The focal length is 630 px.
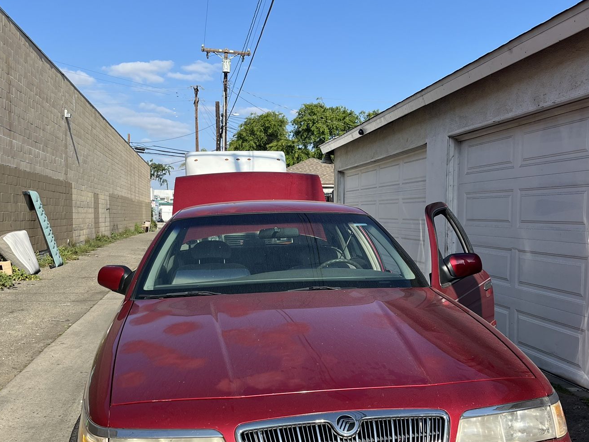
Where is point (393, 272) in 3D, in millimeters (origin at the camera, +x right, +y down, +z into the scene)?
(558, 294, 3545)

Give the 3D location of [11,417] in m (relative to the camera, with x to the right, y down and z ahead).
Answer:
(-2.06, 1.44, 4.54)

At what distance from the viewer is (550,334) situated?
5.57 m

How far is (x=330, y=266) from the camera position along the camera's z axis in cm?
353

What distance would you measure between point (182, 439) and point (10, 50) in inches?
545

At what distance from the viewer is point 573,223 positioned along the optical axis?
5.18 metres

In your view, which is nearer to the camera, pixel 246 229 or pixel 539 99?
pixel 246 229

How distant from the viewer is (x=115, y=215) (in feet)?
99.3

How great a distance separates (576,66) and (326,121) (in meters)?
45.7

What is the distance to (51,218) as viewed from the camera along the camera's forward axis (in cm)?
1689

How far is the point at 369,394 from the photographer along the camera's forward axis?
210cm

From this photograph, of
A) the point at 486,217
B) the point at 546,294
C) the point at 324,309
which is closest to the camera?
the point at 324,309

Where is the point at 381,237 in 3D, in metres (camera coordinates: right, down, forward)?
(0.52, 0.10, 3.79)

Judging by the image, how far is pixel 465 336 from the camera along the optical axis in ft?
8.58

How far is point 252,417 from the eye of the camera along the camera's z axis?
203cm

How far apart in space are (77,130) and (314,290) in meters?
19.9

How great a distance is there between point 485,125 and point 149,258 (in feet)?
14.3

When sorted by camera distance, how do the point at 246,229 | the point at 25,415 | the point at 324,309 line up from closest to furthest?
the point at 324,309, the point at 246,229, the point at 25,415

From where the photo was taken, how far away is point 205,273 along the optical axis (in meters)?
3.47

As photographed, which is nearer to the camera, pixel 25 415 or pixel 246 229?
pixel 246 229

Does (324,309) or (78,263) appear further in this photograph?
(78,263)

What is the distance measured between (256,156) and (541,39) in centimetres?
574

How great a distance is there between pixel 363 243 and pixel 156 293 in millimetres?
1302
